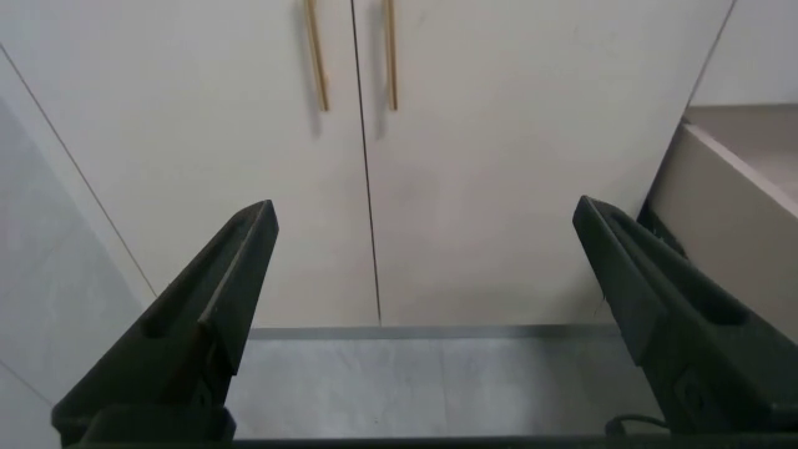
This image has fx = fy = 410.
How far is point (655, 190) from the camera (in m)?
0.573
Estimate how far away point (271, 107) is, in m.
0.477
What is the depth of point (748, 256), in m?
0.420
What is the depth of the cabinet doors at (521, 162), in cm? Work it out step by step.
Real size ≈ 38.5 cm
Opposite edges: (369, 162), (660, 162)
Size in the image = 660 - 369 = 291 px
Distance from the camera = focal length · real size / size in the image = 410 · 38.5 / 291 = 54.2 cm
